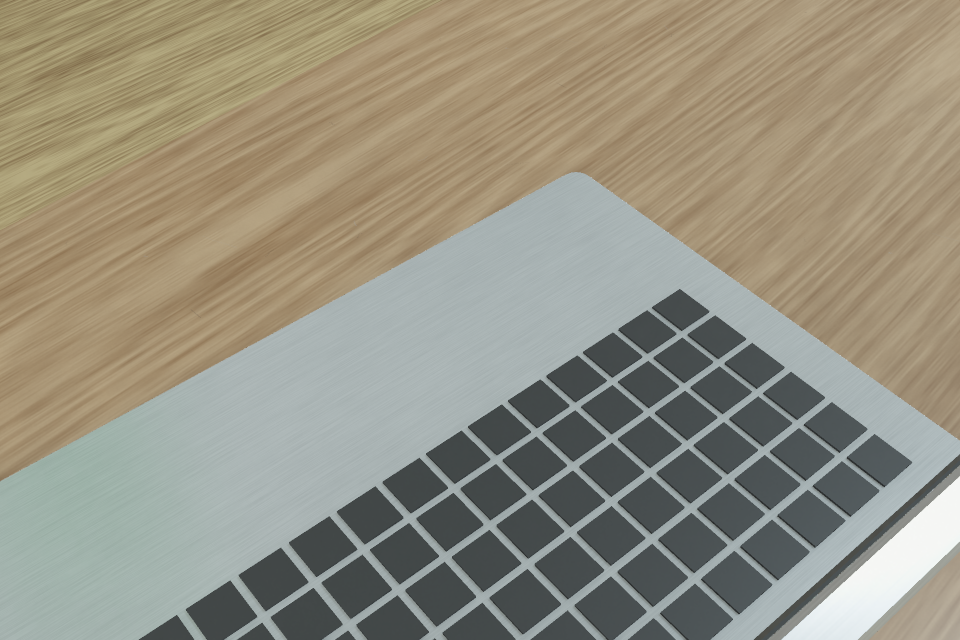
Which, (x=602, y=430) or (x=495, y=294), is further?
(x=495, y=294)

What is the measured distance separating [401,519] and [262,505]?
47mm

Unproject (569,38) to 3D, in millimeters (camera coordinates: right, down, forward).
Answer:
(49, -153, 591)

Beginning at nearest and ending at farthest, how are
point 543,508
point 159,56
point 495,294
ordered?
1. point 543,508
2. point 495,294
3. point 159,56

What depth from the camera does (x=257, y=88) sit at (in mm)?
1631

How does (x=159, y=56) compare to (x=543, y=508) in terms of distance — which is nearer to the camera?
(x=543, y=508)

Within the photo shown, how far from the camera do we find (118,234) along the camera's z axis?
0.48 meters

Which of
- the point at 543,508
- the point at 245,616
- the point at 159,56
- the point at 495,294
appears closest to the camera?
the point at 245,616

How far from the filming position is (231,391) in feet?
1.32

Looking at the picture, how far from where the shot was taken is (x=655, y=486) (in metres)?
0.37

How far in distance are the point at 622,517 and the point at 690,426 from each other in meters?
0.05

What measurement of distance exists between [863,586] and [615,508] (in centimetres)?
22.9

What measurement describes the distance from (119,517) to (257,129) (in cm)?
23.1

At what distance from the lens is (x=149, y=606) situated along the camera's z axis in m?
0.34

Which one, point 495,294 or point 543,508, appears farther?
point 495,294

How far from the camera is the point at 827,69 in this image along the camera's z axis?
0.57 m

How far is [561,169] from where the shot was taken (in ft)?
1.68

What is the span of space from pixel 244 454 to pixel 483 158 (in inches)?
7.97

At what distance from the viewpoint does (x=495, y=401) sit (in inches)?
15.74

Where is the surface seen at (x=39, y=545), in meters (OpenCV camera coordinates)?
(-0.144, 0.074, 0.355)

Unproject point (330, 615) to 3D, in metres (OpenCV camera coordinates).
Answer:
(-0.047, 0.092, 0.339)

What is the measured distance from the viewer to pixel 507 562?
352mm

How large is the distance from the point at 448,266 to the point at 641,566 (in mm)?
155
